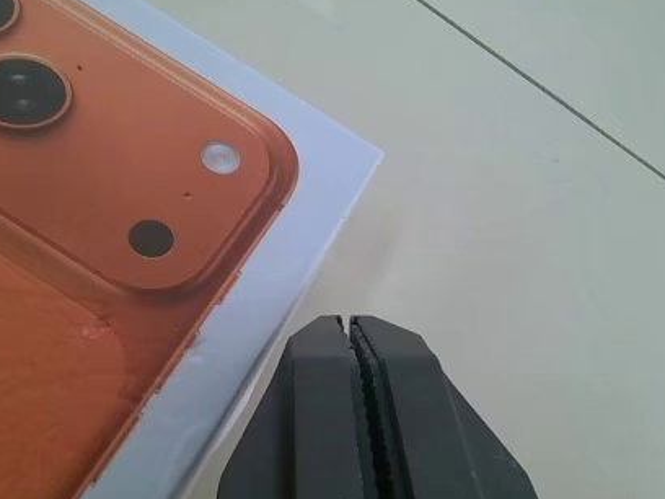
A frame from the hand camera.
(1) How far off is point x=310, y=447 from whoever took this picture?
Solution: 6.5 centimeters
(2) Tell me the distance between the camera and point x=284, y=121.
Solution: 12.8 centimeters
(3) Quick sanity check: point x=48, y=418 more than 10 centimeters out from the camera? Answer yes or no.
Solution: no
(4) Depth-wise, point x=220, y=191 or point x=478, y=44: which comes first?
Solution: point x=220, y=191
